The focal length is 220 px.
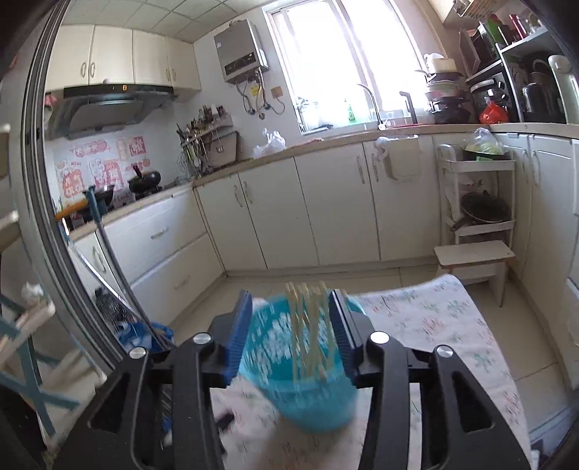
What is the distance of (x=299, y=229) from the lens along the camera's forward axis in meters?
1.306

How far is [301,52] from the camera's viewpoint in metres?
1.301

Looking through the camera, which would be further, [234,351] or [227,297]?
[227,297]

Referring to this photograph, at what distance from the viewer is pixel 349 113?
4.641 ft

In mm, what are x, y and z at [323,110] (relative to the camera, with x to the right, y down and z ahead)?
(244, -1001, 1467)

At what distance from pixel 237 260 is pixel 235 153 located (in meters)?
0.855

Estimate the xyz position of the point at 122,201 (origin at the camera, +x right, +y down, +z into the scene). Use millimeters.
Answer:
(-1280, -309, 1317)

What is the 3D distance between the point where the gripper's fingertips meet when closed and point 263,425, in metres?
0.245

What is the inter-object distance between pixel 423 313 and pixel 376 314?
93mm

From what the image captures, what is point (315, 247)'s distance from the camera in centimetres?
132.5

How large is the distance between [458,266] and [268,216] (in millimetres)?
1052

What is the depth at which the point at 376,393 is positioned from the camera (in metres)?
0.055

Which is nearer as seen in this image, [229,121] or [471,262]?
[471,262]

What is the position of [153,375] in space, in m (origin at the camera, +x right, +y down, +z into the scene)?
(-0.053, 0.051, 0.061)

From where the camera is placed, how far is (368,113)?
1370 millimetres

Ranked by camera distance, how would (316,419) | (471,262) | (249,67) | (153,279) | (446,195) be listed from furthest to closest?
(249,67) > (153,279) > (446,195) > (471,262) > (316,419)

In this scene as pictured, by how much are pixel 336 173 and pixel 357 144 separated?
189mm

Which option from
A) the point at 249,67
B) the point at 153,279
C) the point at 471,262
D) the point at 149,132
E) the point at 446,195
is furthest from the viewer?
the point at 149,132

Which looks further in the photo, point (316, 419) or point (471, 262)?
point (471, 262)

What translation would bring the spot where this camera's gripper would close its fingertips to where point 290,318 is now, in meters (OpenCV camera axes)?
(-0.002, 0.052, 0.117)

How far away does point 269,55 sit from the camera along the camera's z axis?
4.358 feet

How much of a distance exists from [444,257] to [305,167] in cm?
81.5

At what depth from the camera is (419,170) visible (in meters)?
0.853

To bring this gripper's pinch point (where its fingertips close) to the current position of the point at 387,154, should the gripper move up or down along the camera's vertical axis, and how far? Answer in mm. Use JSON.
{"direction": "up", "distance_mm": 428}

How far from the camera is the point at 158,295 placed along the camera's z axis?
107.4 centimetres

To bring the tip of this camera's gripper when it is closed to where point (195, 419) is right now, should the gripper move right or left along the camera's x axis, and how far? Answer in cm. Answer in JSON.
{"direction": "left", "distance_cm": 2.7}

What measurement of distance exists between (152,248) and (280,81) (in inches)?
59.43
